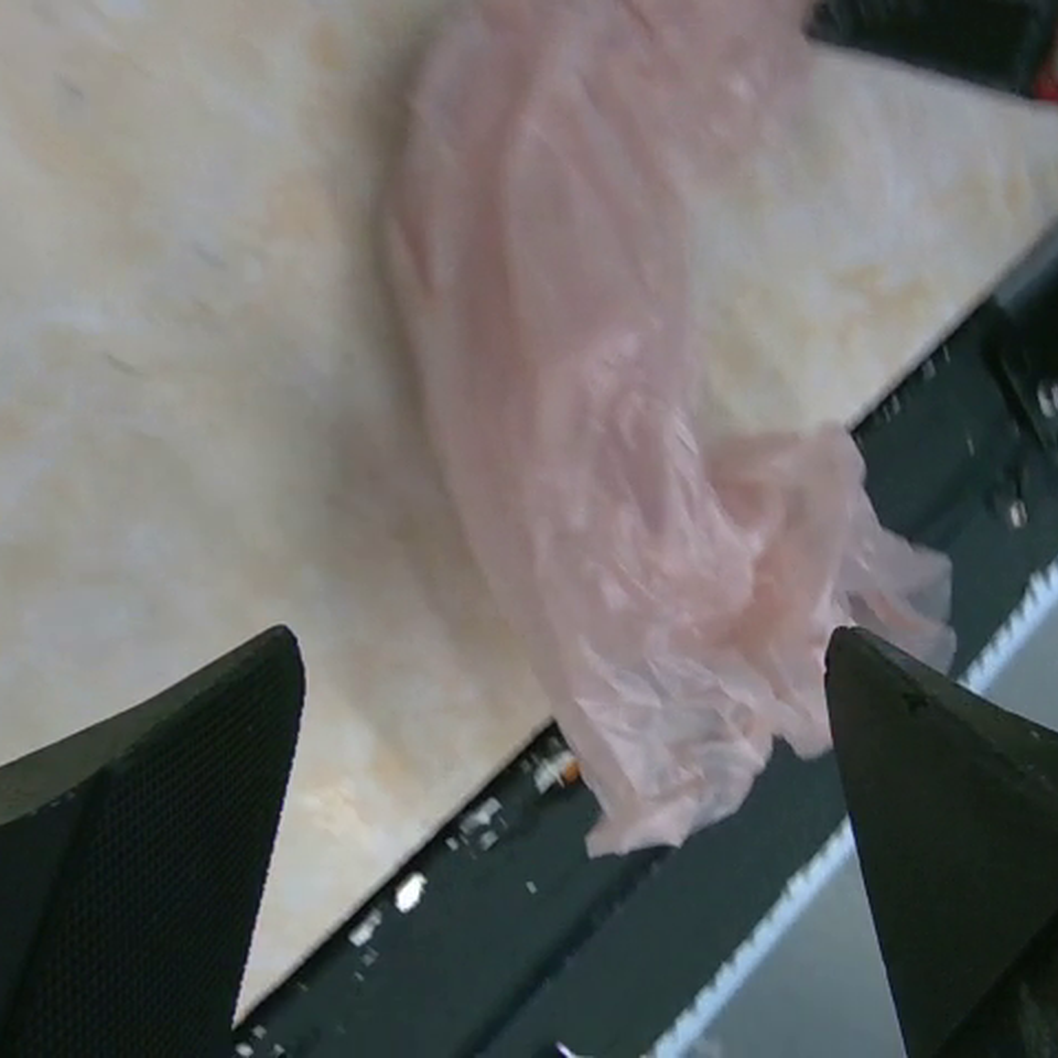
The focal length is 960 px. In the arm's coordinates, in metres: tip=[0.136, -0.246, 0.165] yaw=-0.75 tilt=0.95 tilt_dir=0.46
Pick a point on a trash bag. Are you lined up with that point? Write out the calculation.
Trash bag: at (682, 556)
Going straight down, the gripper lands at: (335, 592)
Error right in the picture ≈ 0.096 m
Error up in the picture ≈ 0.011 m
Picture right, in the arm's axes = (cos(yaw), sin(yaw)) = (cos(-0.75), sin(-0.75)) = (0.732, -0.682)
Picture up, in the arm's axes = (-sin(yaw), cos(yaw)) = (0.682, 0.732)
Move = error right × picture right + error up × picture up = 0.096 × (0.732, -0.682) + 0.011 × (0.682, 0.732) = (0.078, -0.057) m
Target = tip + move = (0.136, -0.246) + (0.078, -0.057) = (0.214, -0.303) m
Length of the move = √(0.078² + (-0.057)²) = 0.097 m
Lined up (within 0.02 m)? 0.097 ≥ 0.02, so no
